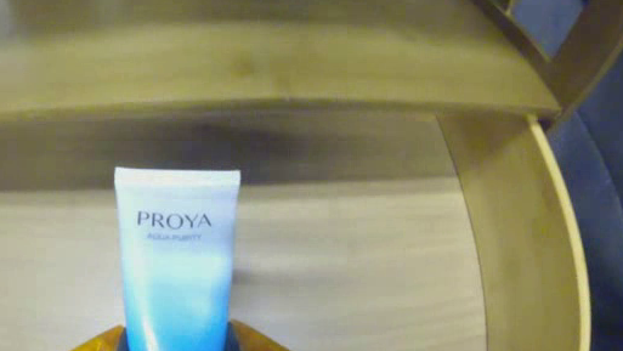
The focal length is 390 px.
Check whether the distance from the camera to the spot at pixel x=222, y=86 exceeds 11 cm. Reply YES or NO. YES
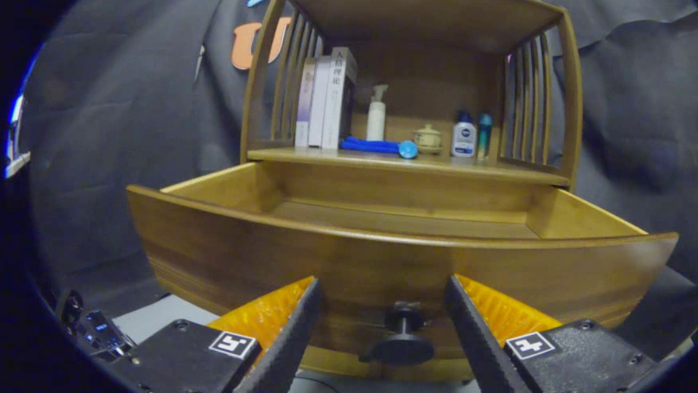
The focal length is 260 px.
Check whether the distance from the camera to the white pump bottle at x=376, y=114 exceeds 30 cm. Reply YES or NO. YES
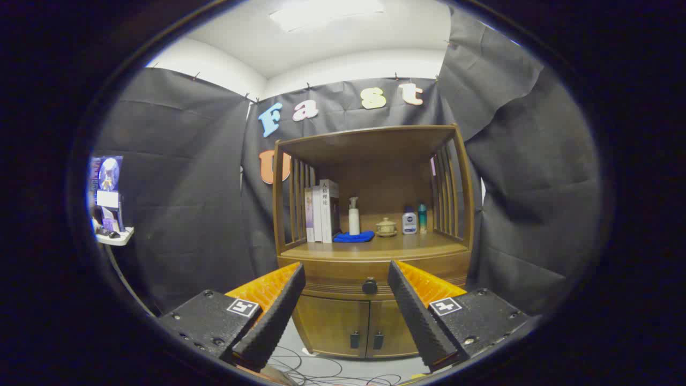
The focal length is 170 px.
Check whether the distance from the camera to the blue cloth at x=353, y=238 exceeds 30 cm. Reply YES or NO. YES
